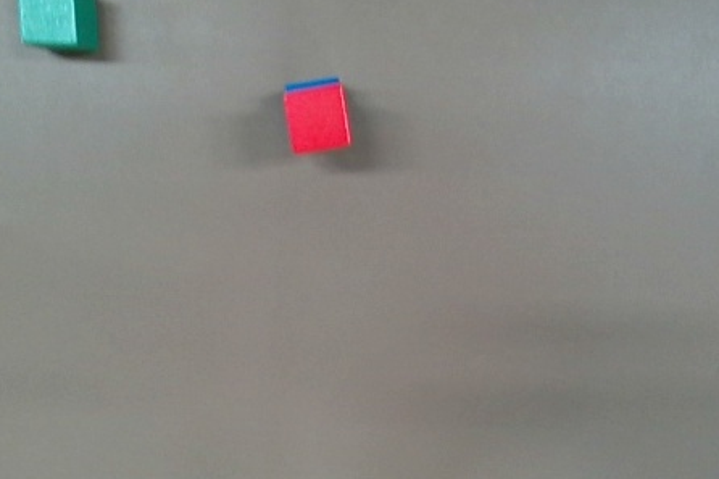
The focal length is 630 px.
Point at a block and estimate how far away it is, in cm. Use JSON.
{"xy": [57, 10], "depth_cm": 52.3}
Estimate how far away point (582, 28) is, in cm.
57.6
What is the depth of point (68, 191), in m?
0.610
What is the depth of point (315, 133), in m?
0.541
